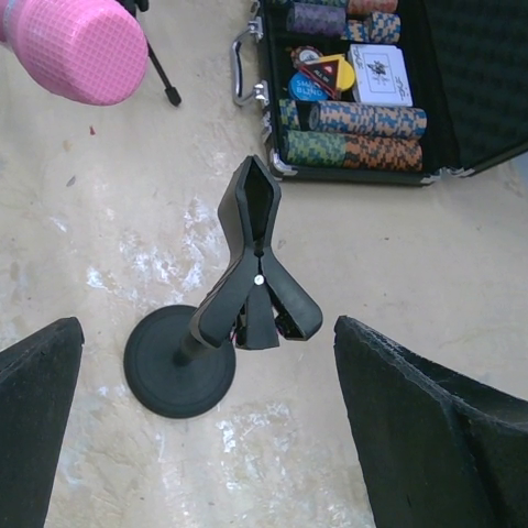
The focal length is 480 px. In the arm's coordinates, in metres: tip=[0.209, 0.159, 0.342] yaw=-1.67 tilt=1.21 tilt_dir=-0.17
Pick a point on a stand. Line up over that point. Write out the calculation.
Stand: at (182, 374)
Going straight down, the gripper lands at: (147, 429)
Offset right in the image ≈ 0.030 m
Offset up in the image ≈ 0.050 m
Image right, in the arm's axes = (cos(yaw), sin(yaw)) = (cos(-1.67), sin(-1.67)) = (-0.099, -0.995)
Image up, in the arm's axes = (-sin(yaw), cos(yaw)) = (0.995, -0.099)
Move = offset right · image right + offset up · image up = 0.030 · (-0.099, -0.995) + 0.050 · (0.995, -0.099) = (0.047, -0.035) m
Target = tip + move = (0.209, 0.159) + (0.047, -0.035) = (0.256, 0.124) m
Distance to move = √(0.047² + (-0.035)²) = 0.059 m
Lined up before moving (within 0.02 m)? 0.059 ≥ 0.02, so no
